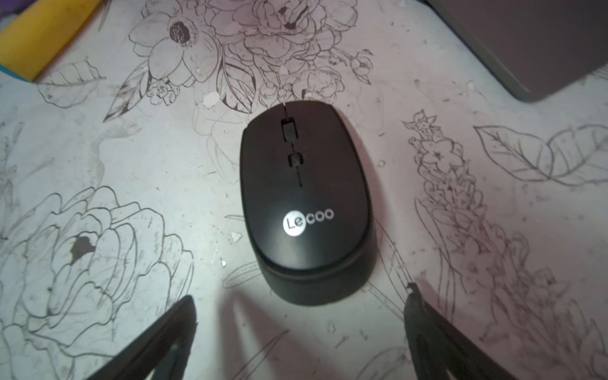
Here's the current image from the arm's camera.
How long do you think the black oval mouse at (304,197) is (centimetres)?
9 centimetres end to end.
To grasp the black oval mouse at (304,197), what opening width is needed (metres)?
Around 0.05 metres across.
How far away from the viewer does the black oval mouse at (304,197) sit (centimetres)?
That's 9 centimetres.
